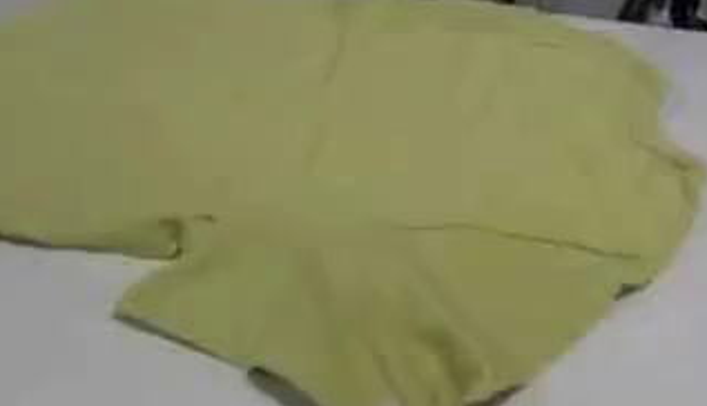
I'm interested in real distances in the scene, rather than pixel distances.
The point at (580, 166) lies at a distance from the point at (217, 137) of about 204 mm.
The actual distance between the point at (630, 166) and the point at (317, 101) is close to 197 mm.
The point at (317, 101) is more remote from the camera than the point at (630, 166) by 82 mm.
The point at (59, 371) lies at a distance from the point at (166, 400) of about 43 mm.
Of the point at (59, 371) and the point at (217, 137), the more distant from the viewpoint is the point at (217, 137).
The point at (701, 170) has a depth from the camera of 389 mm.
